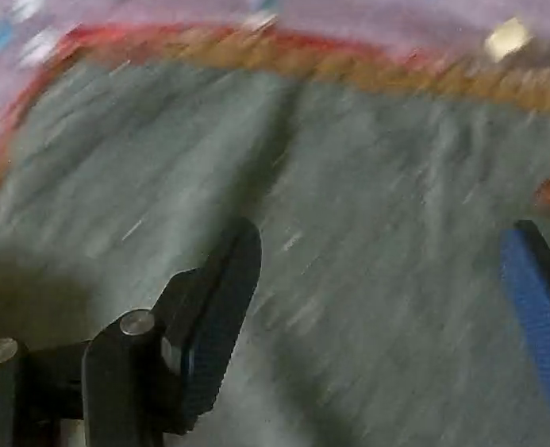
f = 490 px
If I'm looking through this camera, how far away is the spot at pixel 380,386?
[A] 169 mm
[B] 99 mm
Answer: A
Distance from camera to the spot at pixel 279,221: does it exceed 90 mm?
[A] No
[B] Yes
Answer: B
From the spot at pixel 480,78, how far is the spot at pixel 380,386?
[A] 230 mm
[B] 56 mm
[C] 144 mm
[D] 90 mm
Answer: C
Please compare the spot at pixel 128,206 and the spot at pixel 36,47 and say which is nearer to the camera.
[A] the spot at pixel 128,206
[B] the spot at pixel 36,47
Answer: A
How far does the spot at pixel 382,193 lie from the point of view of this shot?
[A] 121 mm
[B] 193 mm
[C] 75 mm
[D] 308 mm
Answer: B
What is the depth value of the spot at pixel 29,167?
[A] 191 mm
[B] 129 mm
Answer: A
i need the depth for the spot at pixel 480,78
[A] 95 mm
[B] 205 mm
Answer: B
